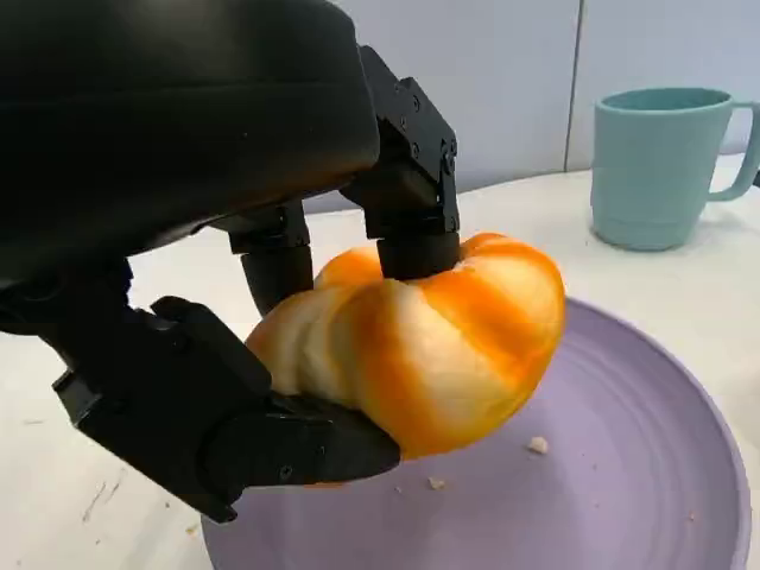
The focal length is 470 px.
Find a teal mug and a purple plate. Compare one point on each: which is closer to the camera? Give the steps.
Teal mug: at (658, 137), depth ≈ 26.7 cm
Purple plate: at (637, 487), depth ≈ 16.5 cm
Comparison: 16.5 < 26.7
Closer to the camera: purple plate
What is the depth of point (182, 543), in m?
0.19
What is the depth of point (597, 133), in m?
0.30
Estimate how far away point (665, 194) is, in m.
0.29
